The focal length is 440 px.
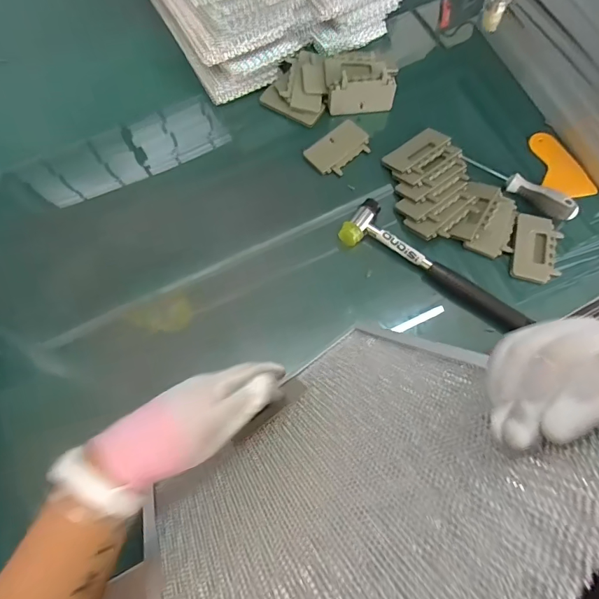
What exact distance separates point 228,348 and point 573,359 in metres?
1.005

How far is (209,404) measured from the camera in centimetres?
33.1

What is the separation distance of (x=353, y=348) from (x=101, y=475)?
0.824ft

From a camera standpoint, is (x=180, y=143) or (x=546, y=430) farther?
(x=180, y=143)

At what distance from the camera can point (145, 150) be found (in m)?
1.226

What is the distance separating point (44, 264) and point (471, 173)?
3.113 feet

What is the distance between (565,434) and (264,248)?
99.2 centimetres

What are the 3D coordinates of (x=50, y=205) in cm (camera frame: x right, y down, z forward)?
(-64.3, -24.3, 112.6)

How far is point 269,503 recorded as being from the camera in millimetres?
380

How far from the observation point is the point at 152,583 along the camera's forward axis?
0.300 meters

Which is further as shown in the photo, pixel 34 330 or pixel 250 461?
pixel 34 330

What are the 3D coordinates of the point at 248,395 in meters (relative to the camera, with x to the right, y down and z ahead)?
(-0.039, 0.073, 0.332)

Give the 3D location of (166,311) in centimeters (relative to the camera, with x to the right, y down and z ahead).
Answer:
(-32.3, 2.8, 106.2)

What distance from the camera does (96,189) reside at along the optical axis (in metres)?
1.182

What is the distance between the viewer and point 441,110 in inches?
29.66

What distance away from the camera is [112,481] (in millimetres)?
293

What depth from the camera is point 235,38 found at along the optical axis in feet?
1.740

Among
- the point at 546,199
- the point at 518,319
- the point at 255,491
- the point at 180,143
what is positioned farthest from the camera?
the point at 180,143

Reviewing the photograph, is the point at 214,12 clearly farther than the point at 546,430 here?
Yes

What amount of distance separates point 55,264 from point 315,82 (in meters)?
0.798

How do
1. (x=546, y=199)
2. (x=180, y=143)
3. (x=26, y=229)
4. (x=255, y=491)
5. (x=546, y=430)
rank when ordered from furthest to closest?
(x=180, y=143) → (x=26, y=229) → (x=546, y=199) → (x=255, y=491) → (x=546, y=430)

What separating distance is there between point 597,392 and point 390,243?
13.43 inches

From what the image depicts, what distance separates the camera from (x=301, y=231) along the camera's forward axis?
1.118 metres
